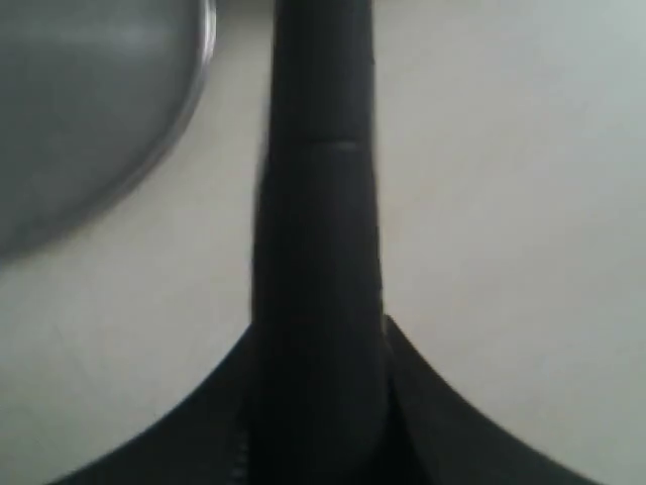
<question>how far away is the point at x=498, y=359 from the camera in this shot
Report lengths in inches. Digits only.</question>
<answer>8.6</answer>
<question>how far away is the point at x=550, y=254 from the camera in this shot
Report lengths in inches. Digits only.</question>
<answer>8.7</answer>
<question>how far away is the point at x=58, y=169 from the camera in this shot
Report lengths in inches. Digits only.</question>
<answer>8.6</answer>
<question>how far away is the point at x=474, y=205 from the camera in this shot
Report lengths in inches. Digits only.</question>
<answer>8.8</answer>
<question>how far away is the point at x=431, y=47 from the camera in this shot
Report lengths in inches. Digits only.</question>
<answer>9.2</answer>
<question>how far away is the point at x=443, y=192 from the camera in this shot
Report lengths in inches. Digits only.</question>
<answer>8.8</answer>
